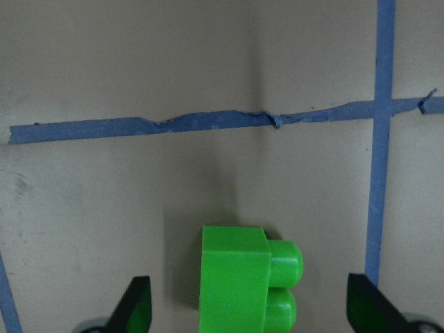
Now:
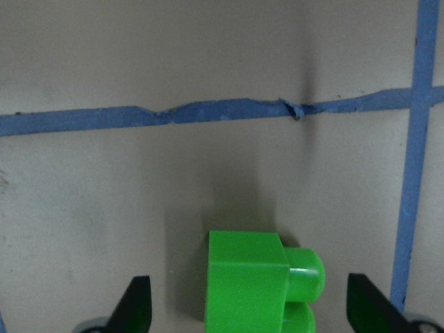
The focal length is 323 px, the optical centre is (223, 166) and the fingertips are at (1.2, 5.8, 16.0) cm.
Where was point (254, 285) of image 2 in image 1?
[241, 272]
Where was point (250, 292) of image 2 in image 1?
[238, 279]
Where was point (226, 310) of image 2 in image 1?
[218, 296]
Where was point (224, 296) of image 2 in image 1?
[216, 283]
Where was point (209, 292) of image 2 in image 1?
[203, 280]
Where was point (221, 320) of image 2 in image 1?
[214, 306]
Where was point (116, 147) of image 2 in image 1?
[121, 153]
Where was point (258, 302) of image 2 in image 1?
[245, 288]
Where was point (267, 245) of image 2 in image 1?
[253, 238]
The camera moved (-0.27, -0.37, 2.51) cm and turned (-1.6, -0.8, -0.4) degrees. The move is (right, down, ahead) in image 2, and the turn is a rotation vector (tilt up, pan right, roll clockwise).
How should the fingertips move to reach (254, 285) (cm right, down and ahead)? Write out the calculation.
Same point in image 1: (241, 272)
Lens distortion: small
Without the rotation = (241, 272) rotated by (1.6, 0.8, 0.4) degrees = (245, 262)
Shift in y = 262 - 285 = -23 px
Pixels from centre = 262 - 166 = 96 px
Depth = (focal length * move down - pixels from centre * move ahead) / shift = (323 * (-0.37) - 96 * 2.51) / (-23) = (-119.51 - 240.96) / (-23) = -360.47 / (-23) = 15.7 cm
Right of the camera = (x - centre x) * depth / focal length = (254 - 223) * 15.7 / 323 = 1.5 cm
Down from the camera = (y - centre y) * depth / focal length = (285 - 166) * 15.7 / 323 = 5.8 cm
From the fingertips = (right, down, depth) - fingertips = (1.5, 5.8, 15.7) - (1.2, 5.8, 16.0) = (0.3, 0.0, -0.3) cm
Is that point where the fingertips would close? yes
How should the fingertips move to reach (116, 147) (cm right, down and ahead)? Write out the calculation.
Same point in image 1: (121, 153)
Lens distortion: small
Without the rotation = (121, 153) rotated by (1.6, 0.8, 0.4) degrees = (126, 143)
Shift in x = 126 - 116 = 10 px
Pixels from centre = 126 - 223 = -97 px
Depth = (focal length * move right - pixels from centre * move ahead) / shift = (323 * (-0.27) - (-97) * 2.51) / 10 = (-87.21 - (-243.47)) / 10 = 156.26 / 10 = 15.6 cm
Right of the camera = (x - centre x) * depth / focal length = (116 - 223) * 15.6 / 323 = -5.2 cm
Down from the camera = (y - centre y) * depth / focal length = (147 - 166) * 15.6 / 323 = -0.9 cm
From the fingertips = (right, down, depth) - fingertips = (-5.2, -0.9, 15.6) - (1.2, 5.8, 16.0) = (-6.4, -6.7, -0.4) cm
Is that point where the fingertips would close? no
